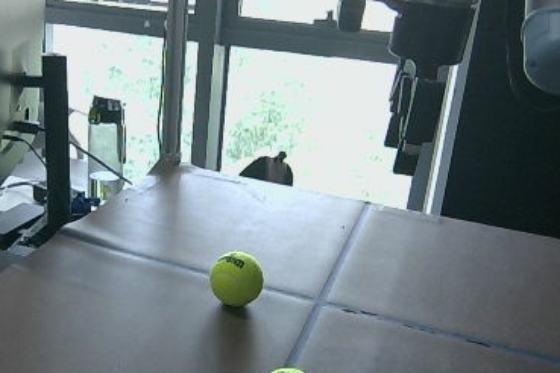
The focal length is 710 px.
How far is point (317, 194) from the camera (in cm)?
127.7
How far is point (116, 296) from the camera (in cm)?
89.5
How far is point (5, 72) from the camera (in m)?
1.088
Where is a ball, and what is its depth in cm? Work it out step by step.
Position in the image: (235, 278)
Opposite edges: (210, 278), (263, 278)
Apparent size = 263 − 210 = 53 px
True size ≈ 6.5 cm
Depth = focal length × true size ÷ apparent size = 710 × 6.5 ÷ 53 = 87.1 cm
